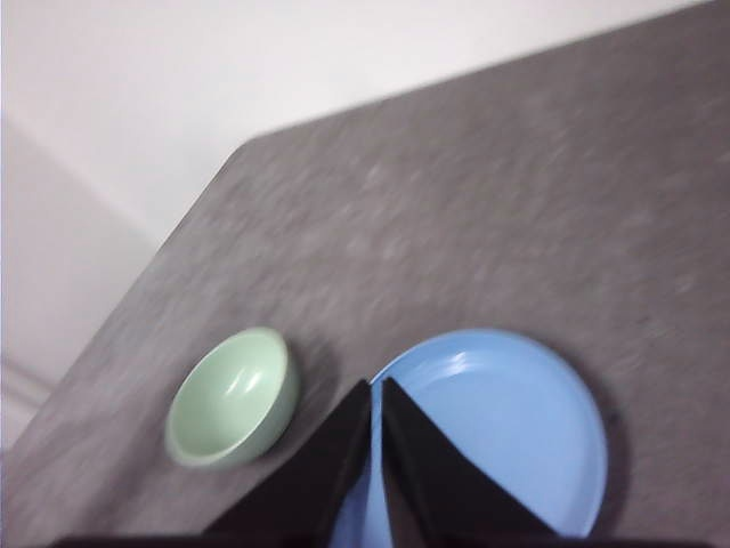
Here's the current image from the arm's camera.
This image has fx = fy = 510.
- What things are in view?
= A green bowl and a blue plate are on a dark surface, with black gripper fingers in front.
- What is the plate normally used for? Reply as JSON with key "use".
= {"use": "serving food"}
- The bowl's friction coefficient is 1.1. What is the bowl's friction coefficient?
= 1.1
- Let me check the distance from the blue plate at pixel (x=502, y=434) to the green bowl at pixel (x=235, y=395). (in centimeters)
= 29.0
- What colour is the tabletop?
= Dark greyish brown
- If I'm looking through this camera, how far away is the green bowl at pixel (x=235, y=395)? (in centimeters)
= 53.9
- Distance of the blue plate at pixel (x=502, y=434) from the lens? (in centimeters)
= 37.3
